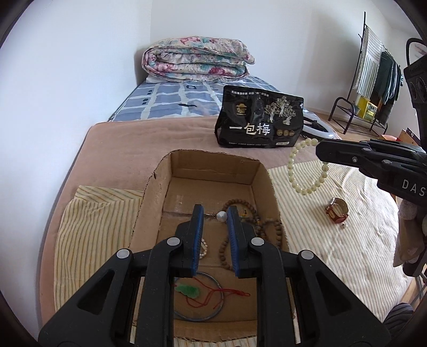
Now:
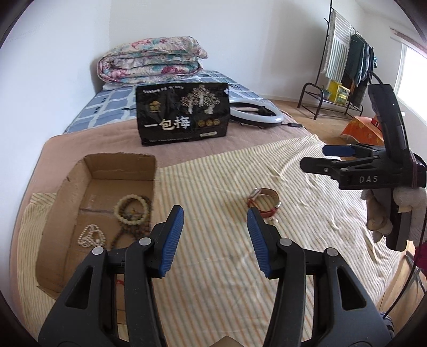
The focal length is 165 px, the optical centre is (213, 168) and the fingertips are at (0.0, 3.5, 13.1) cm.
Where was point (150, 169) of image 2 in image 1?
[248, 173]
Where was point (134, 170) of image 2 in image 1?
[228, 172]
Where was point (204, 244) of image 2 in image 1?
[303, 245]
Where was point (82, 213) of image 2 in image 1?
[169, 217]
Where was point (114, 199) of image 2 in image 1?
[208, 202]
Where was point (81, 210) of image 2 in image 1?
[166, 213]
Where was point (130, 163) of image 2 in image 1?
[227, 164]
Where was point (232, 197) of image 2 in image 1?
[314, 204]
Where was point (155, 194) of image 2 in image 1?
[276, 199]
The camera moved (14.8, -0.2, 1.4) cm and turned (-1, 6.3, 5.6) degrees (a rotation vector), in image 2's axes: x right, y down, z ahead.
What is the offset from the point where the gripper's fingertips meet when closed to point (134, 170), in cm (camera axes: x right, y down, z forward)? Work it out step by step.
Match in image 1: (228, 172)
Lens distortion: too large to triangulate
Depth by eye: about 28.6 cm
Right of the camera: about -15.0 cm
Down from the camera: about 0.4 cm
From the fingertips = (right, down, depth) - fingertips = (-15.0, 0.4, 28.6) - (0.0, 3.5, 13.1) = (-15.0, -3.1, 15.5) cm
Between the fingers? no
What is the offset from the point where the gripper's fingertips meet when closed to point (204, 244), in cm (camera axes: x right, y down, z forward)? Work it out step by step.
Match in image 1: (303, 245)
Lens distortion: too large to triangulate
Depth by eye: about 22.6 cm
Right of the camera: about -1.4 cm
Down from the camera: about 11.3 cm
From the fingertips = (right, down, depth) - fingertips = (-1.4, 11.3, 22.6) - (0.0, 3.5, 13.1) = (-1.4, 7.8, 9.5) cm
Between the fingers? no
